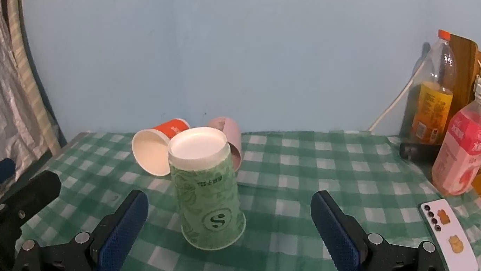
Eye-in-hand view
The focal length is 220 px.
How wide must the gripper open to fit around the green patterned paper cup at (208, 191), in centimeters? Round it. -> 6 centimeters or so.
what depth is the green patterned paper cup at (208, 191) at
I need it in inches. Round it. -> Depth: 8 inches.
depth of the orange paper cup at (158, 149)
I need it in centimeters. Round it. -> I'd estimate 38 centimeters.
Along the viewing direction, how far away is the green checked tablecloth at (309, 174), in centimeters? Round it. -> Roughly 35 centimeters from the viewpoint.
